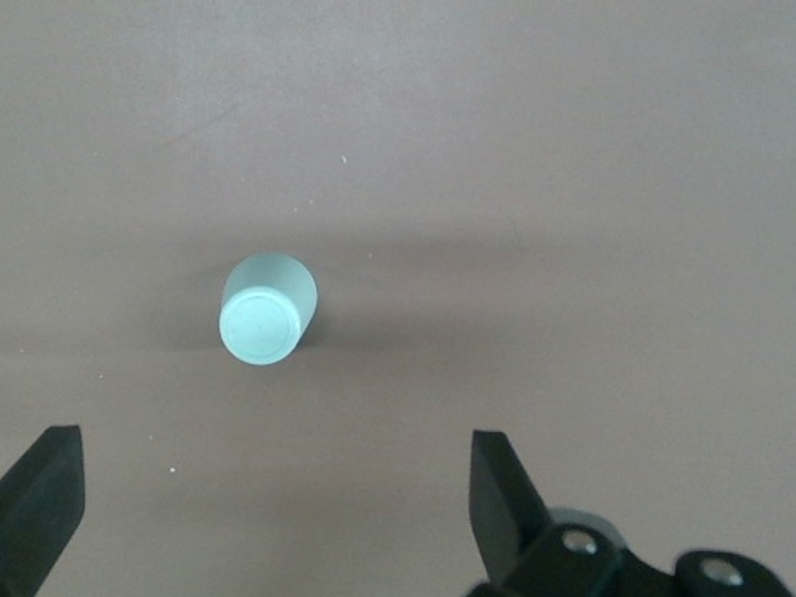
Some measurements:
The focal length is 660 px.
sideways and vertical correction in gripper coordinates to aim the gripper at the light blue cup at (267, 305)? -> left by 2.7 centimeters, down by 4.0 centimeters
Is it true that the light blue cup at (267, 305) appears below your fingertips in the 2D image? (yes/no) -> no
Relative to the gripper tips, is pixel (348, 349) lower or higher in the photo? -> higher
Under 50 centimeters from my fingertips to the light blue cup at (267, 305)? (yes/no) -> yes
